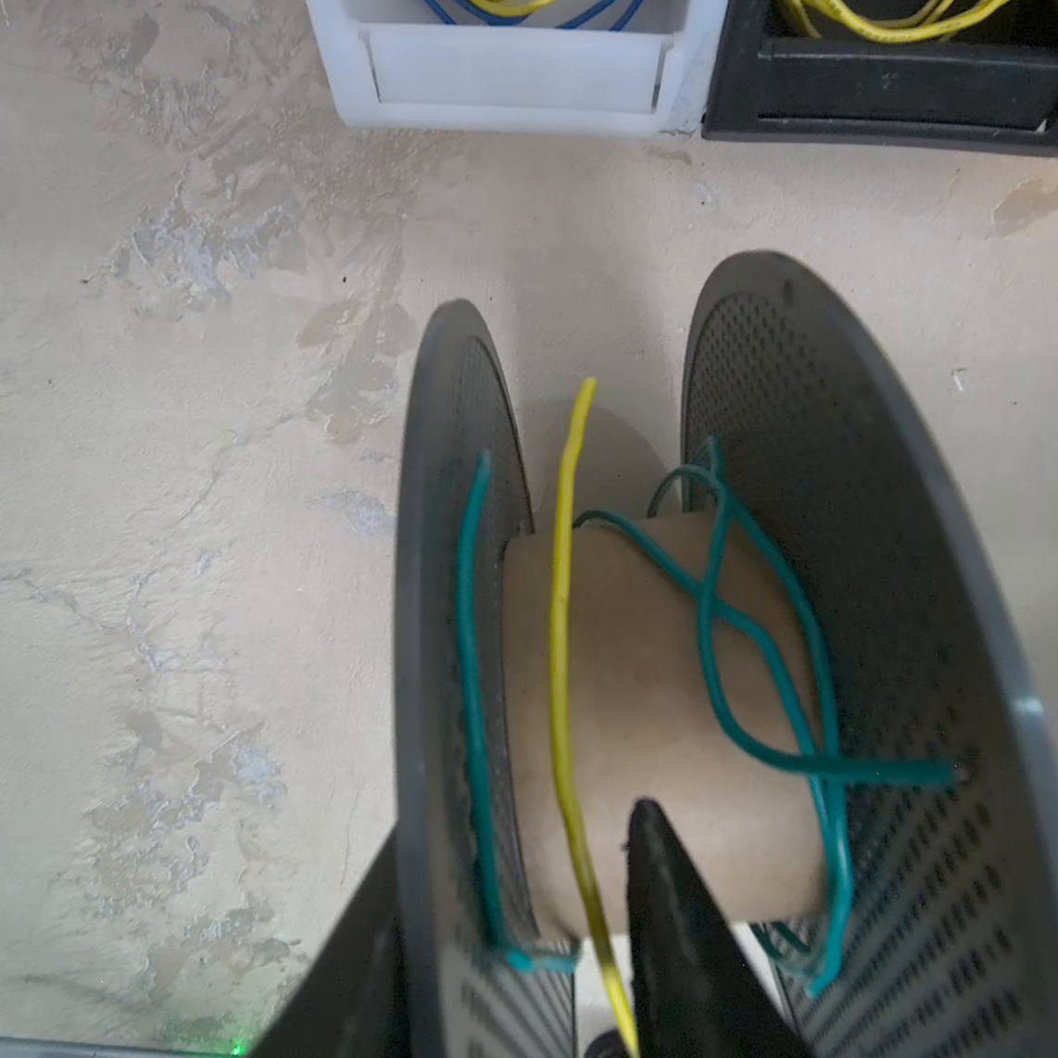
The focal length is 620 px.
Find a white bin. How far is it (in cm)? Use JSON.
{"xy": [419, 71], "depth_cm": 19.7}
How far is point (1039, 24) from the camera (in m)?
0.20
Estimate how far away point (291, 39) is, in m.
0.23
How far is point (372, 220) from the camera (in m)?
0.24
